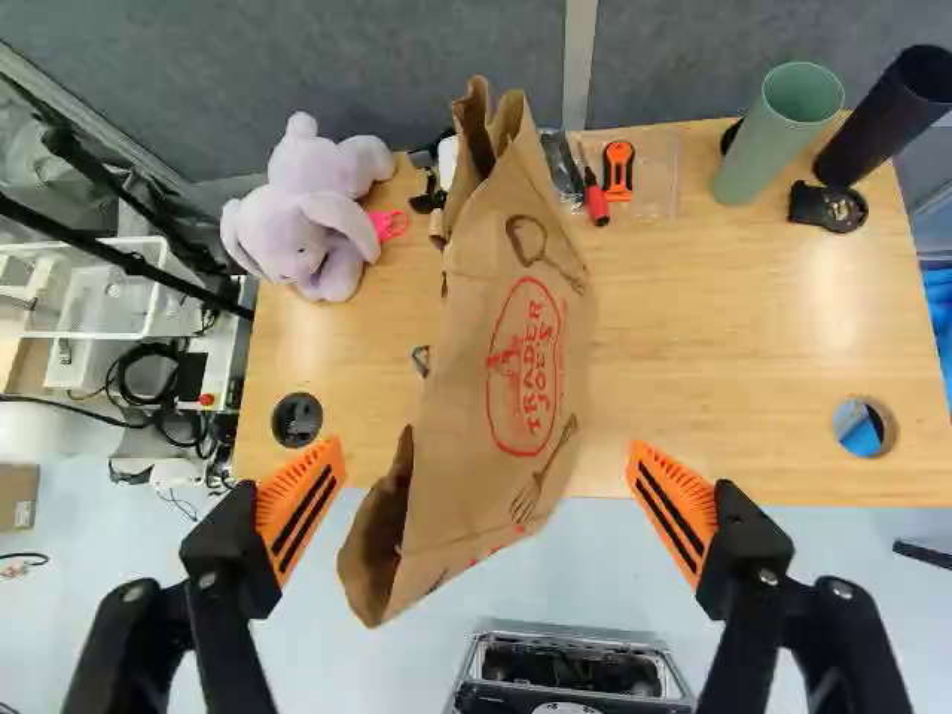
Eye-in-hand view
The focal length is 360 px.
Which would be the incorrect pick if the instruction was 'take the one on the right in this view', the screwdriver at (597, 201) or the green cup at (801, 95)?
The screwdriver
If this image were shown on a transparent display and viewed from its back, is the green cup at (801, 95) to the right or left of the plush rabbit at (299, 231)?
Left
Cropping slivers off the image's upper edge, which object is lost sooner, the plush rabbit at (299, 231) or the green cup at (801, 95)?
The green cup
